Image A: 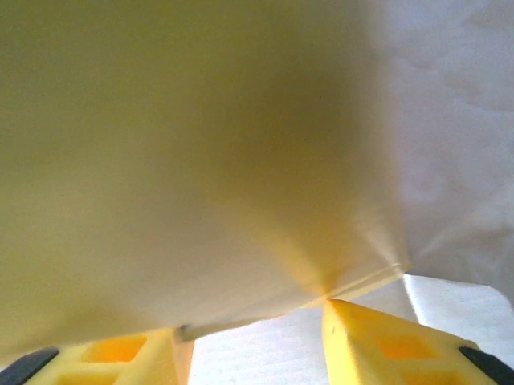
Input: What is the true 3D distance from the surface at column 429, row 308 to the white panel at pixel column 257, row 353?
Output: Approximately 6.9 cm.
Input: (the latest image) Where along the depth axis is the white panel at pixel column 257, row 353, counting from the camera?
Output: It's 13.2 cm away.
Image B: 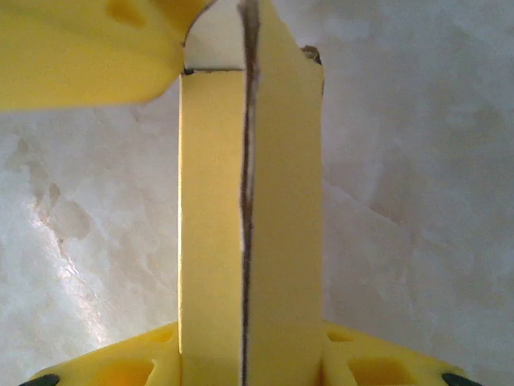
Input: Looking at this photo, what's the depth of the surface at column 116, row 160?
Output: About 21.3 cm.
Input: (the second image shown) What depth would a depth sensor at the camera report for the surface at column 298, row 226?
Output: 6.5 cm from the camera.
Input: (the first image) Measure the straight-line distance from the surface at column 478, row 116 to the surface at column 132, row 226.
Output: It's about 12.6 cm.
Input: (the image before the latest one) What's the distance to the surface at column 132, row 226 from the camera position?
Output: Maybe 6.2 cm.
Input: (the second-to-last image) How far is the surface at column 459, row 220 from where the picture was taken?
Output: Looks like 11.2 cm.
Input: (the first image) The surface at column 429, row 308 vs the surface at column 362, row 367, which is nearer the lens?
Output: The surface at column 362, row 367 sits closer.
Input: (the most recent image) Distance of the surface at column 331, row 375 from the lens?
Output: The camera is 6.5 cm from the surface at column 331, row 375.
